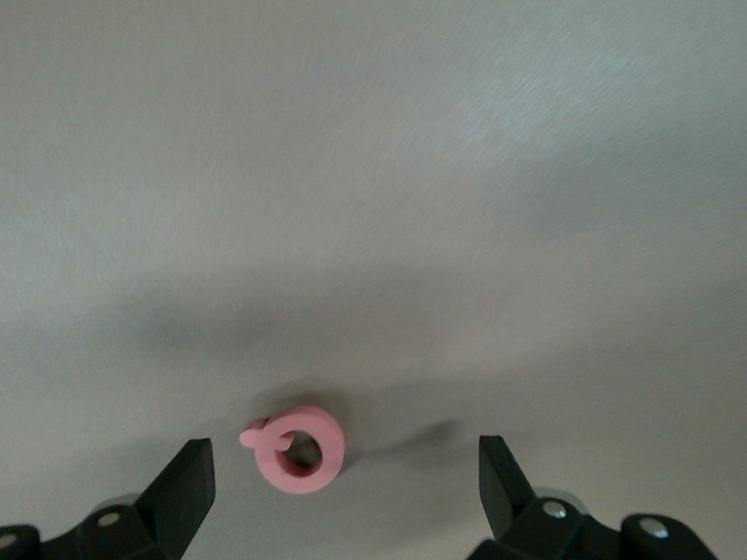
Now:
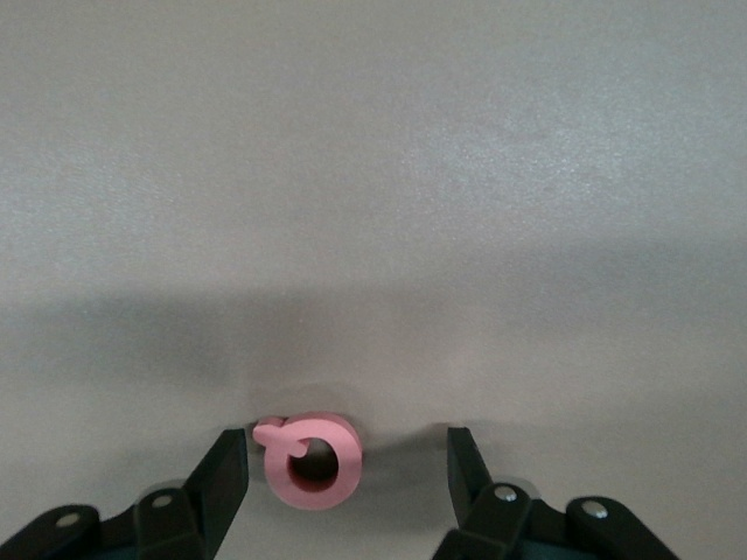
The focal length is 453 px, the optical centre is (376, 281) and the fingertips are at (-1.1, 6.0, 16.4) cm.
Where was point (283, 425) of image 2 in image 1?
[264, 426]
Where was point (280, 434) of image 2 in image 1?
[261, 434]
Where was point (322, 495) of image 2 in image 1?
[311, 478]
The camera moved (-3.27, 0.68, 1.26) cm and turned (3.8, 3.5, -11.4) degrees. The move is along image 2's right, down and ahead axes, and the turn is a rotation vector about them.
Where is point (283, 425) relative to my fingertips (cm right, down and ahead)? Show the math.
Match in image 1: (264, 426)
Lens distortion: small
Without the rotation = (264, 426) rotated by (-3.8, -3.5, 11.4) degrees = (201, 434)
Shift in x = 201 - 283 = -82 px
Pixels from centre = 201 - 376 = -175 px
Depth = (focal length · move right - pixels from centre · move ahead) / shift = (453 · (-3.27) - (-175) · 1.26) / (-82) = (-1481.31 - (-220.5)) / (-82) = -1260.81 / (-82) = 15.4 cm
Right of the camera = (x - centre x) · depth / focal length = (283 - 376) · 15.4 / 453 = -3.2 cm
Down from the camera = (y - centre y) · depth / focal length = (425 - 281) · 15.4 / 453 = 4.9 cm
Offset = (right, down, depth) - fingertips = (-3.2, 4.9, 15.4) - (-1.1, 6.0, 16.4) = (-2.1, -1.1, -1.0) cm
Would the fingertips close on that exact spot? maybe
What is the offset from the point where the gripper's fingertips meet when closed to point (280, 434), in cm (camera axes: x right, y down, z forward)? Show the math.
Match in image 1: (261, 434)
Lens distortion: small
Without the rotation = (261, 434) rotated by (-3.8, -3.5, 11.4) degrees = (196, 442)
Shift in x = 196 - 280 = -84 px
Pixels from centre = 196 - 376 = -180 px
Depth = (focal length · move right - pixels from centre · move ahead) / shift = (453 · (-3.27) - (-180) · 1.26) / (-84) = (-1481.31 - (-226.8)) / (-84) = -1254.51 / (-84) = 14.9 cm
Right of the camera = (x - centre x) · depth / focal length = (280 - 376) · 14.9 / 453 = -3.2 cm
Down from the camera = (y - centre y) · depth / focal length = (434 - 281) · 14.9 / 453 = 5.0 cm
Offset = (right, down, depth) - fingertips = (-3.2, 5.0, 14.9) - (-1.1, 6.0, 16.4) = (-2.1, -1.0, -1.5) cm
Would the fingertips close on that exact spot? maybe
